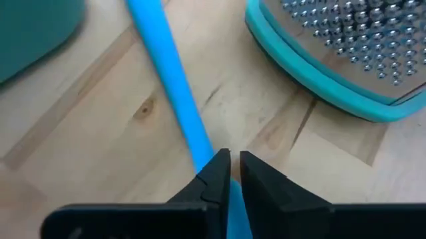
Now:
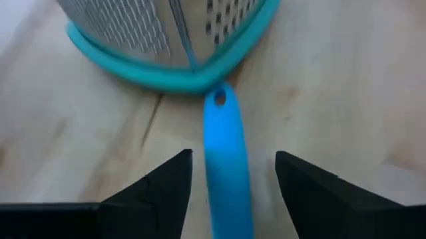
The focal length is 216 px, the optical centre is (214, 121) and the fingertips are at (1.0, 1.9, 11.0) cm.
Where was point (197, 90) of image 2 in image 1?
[384, 119]
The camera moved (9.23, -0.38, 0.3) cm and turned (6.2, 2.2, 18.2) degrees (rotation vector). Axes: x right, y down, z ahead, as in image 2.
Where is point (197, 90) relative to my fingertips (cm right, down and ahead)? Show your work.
In image 1: (384, 119)
Lens distortion: small
Without the rotation = (384, 119) rotated by (-6.2, -2.2, -18.2) degrees = (365, 92)
Parallax in x = 365 − 197 = 168 px
Pixels from centre = 365 − 214 = 151 px
Depth = (focal length × move right − pixels from centre × move ahead) / parallax = (216 × 9.23 − 151 × 0.3) / 168 = (1993.68 − 45.3) / 168 = 1948.38 / 168 = 11.6 cm
Right of the camera = (x − centre x) × depth / focal length = (197 − 214) × 11.6 / 216 = -0.9 cm
Down from the camera = (y − centre y) × depth / focal length = (90 − 121) × 11.6 / 216 = -1.7 cm
From the fingertips = (right, down, depth) − fingertips = (-0.9, -1.7, 11.6) − (1.0, 1.9, 11.0) = (-1.9, -3.6, 0.6) cm
Between the fingers? no
